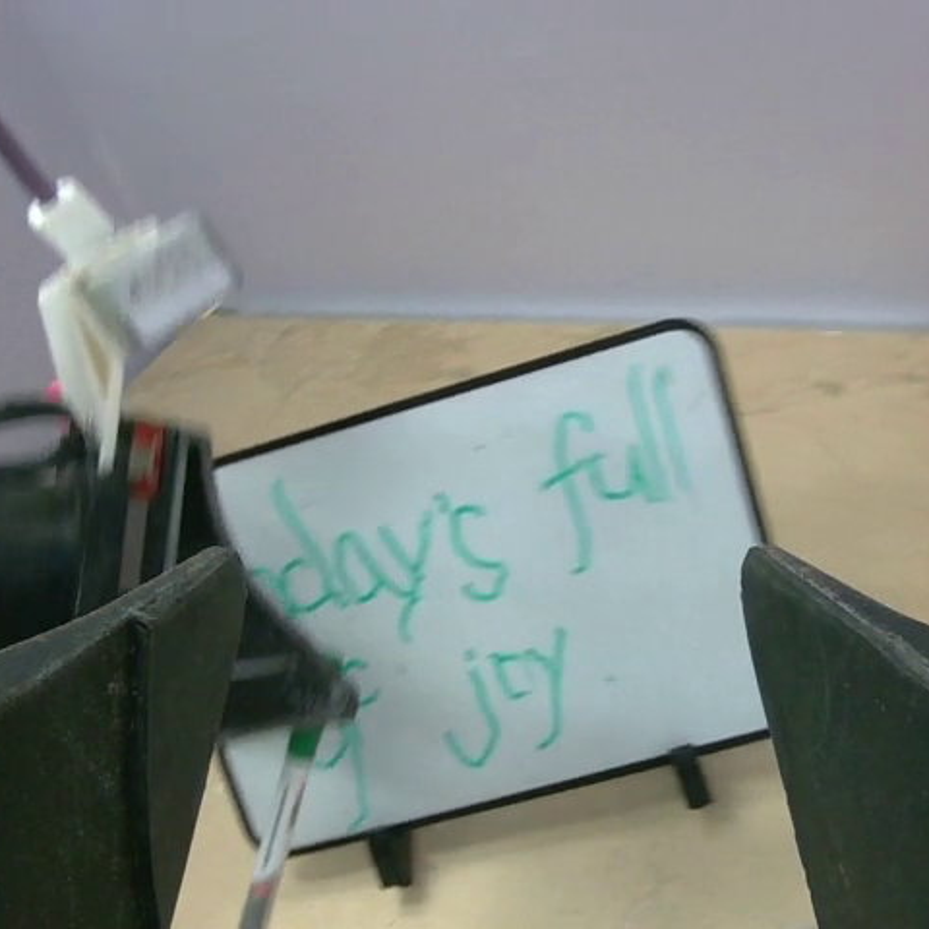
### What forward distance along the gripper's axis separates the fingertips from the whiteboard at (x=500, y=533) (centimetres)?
~15.1 cm

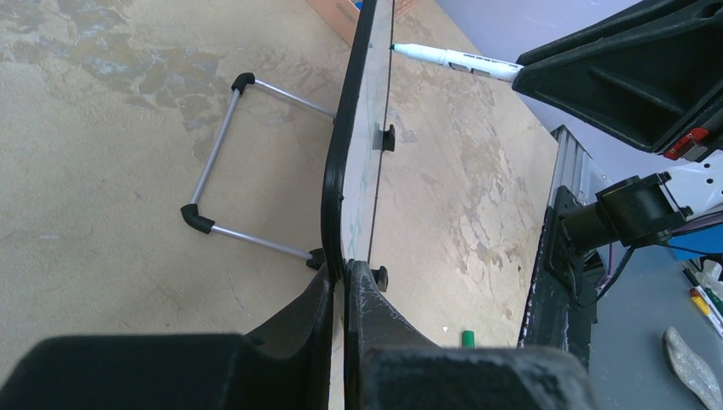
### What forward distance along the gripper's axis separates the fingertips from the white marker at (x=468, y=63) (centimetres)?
~11.4 cm

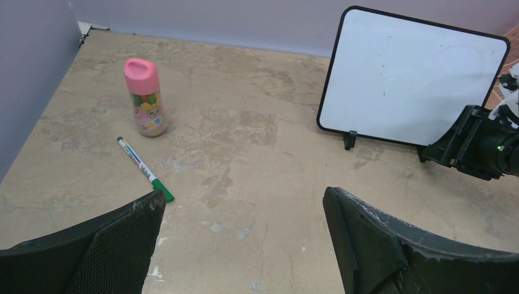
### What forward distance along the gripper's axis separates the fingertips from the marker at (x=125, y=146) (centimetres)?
~19.5 cm

